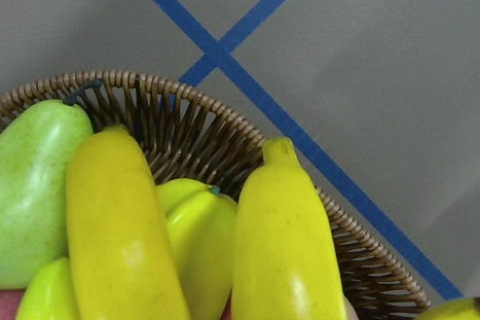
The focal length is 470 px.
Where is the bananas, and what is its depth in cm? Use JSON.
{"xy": [281, 257], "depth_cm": 14.3}
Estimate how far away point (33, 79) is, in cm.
27.4
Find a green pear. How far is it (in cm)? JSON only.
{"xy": [3, 194], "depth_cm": 20.3}
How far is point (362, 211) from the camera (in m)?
0.28
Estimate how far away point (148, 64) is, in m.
0.28
